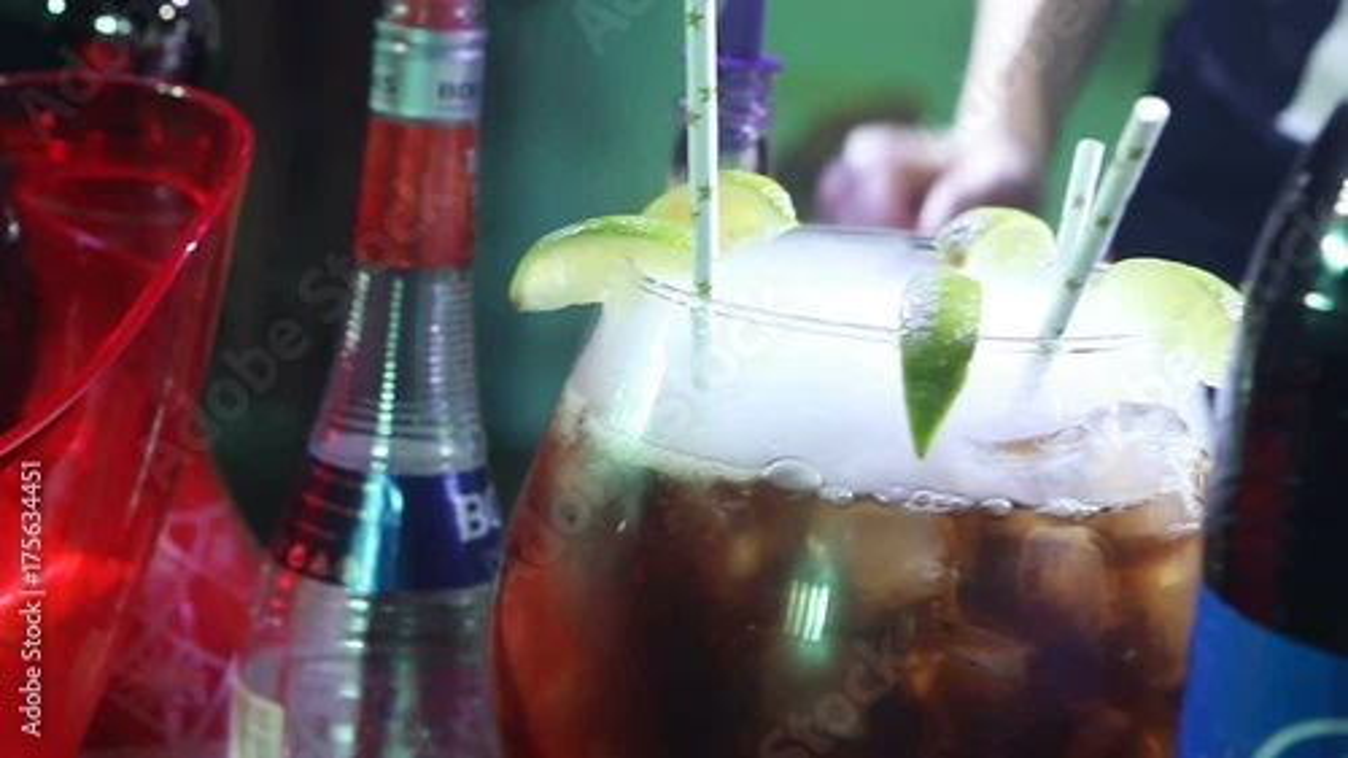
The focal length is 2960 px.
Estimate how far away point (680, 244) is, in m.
0.824
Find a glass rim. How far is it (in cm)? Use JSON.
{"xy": [855, 327], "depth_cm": 77.1}
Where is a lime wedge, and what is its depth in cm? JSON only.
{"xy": [936, 346], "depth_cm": 75.0}
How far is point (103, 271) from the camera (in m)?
0.986
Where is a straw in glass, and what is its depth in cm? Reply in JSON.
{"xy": [1106, 209], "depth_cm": 76.7}
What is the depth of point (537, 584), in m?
0.812
